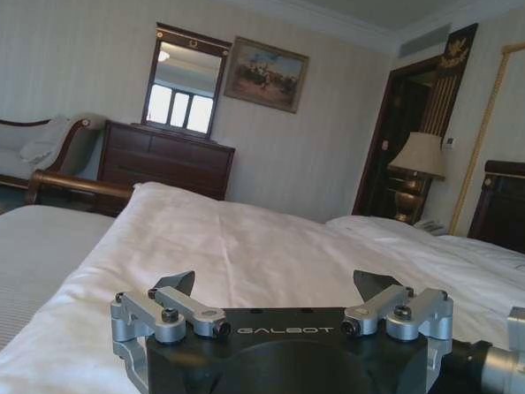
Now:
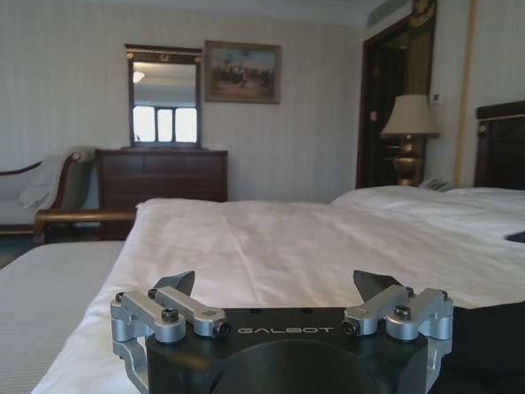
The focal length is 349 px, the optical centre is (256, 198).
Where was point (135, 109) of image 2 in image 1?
[154, 87]
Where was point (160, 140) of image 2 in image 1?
[172, 123]
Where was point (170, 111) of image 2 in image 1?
[187, 97]
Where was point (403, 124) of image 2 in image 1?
[412, 160]
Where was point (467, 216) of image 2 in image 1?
[455, 268]
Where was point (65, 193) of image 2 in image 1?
[67, 157]
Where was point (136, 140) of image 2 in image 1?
[148, 118]
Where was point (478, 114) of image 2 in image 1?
[487, 167]
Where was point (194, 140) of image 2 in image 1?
[204, 130]
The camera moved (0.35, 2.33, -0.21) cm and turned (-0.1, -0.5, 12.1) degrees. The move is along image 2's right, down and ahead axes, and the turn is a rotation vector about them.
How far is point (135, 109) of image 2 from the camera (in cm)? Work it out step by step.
Match in image 1: (154, 87)
Lens distortion: small
With the camera's turn undone = (154, 87) rotated by (0.1, 0.5, -12.1) degrees = (136, 110)
Shift in x = 136 - 135 = 1 px, too small to triangulate
Depth by eye ≈ 345.6 cm
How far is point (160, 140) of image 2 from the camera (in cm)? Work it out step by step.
Match in image 1: (172, 123)
Lens distortion: small
With the camera's turn undone = (172, 123) rotated by (0.1, 0.5, -12.1) degrees = (161, 141)
Shift in x = 161 - 160 = 1 px, too small to triangulate
Depth by eye ≈ 355.2 cm
